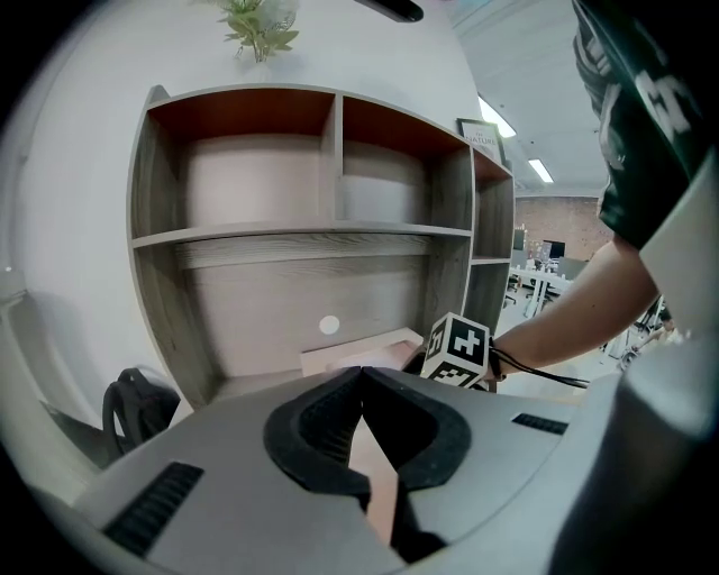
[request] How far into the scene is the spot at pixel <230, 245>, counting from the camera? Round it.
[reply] Somewhere near 27 cm.
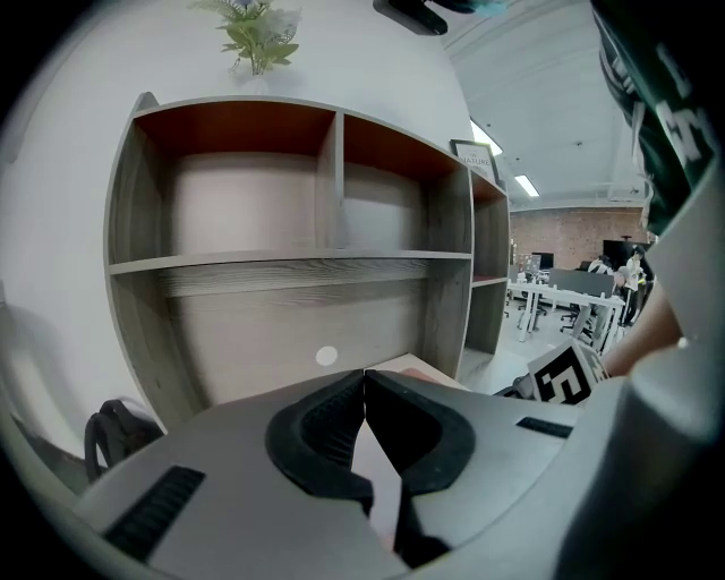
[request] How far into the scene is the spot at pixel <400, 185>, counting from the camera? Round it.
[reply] Somewhere near 40 cm.
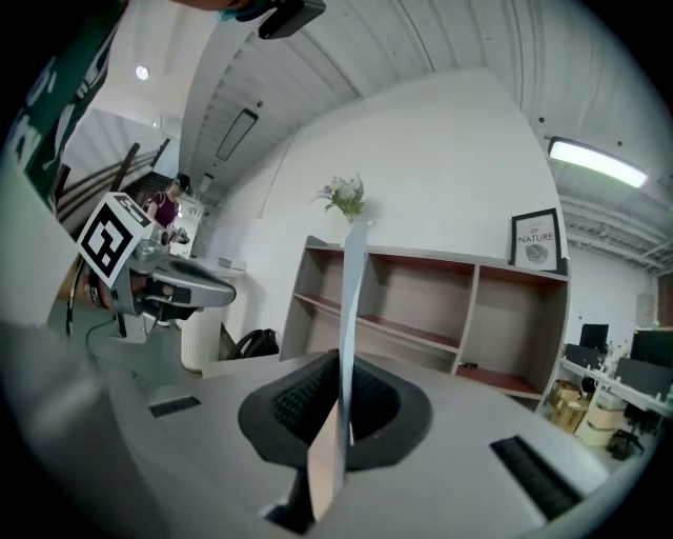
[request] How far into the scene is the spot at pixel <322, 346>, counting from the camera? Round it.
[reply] Somewhere near 69 cm.
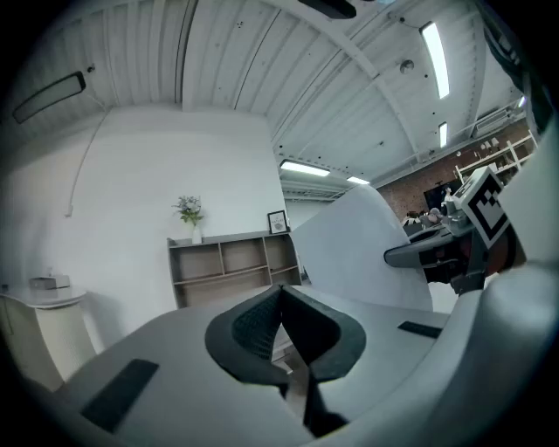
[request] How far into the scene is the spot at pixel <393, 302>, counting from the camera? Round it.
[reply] Somewhere near 15 cm.
